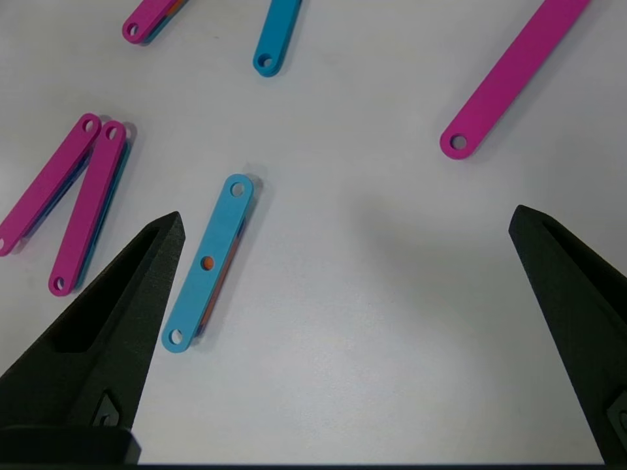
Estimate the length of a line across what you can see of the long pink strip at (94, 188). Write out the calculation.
Actual span ~ 12.8 cm
Edge pixels: (58, 295), (117, 122)
Span in pixels = sqrt((117 - 58)**2 + (295 - 122)**2) = 183 px
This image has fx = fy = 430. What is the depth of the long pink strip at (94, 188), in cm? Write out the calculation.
Distance = focal length * actual span / span in pixels = 430 * 12.8 / 183 = 30.1 cm
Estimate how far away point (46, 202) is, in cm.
30.7
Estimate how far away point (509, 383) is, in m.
0.225
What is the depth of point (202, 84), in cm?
29.6
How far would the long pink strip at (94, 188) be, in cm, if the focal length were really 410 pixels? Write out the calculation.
Distance = focal length * actual span / span in pixels = 410 * 12.8 / 183 = 28.7 cm
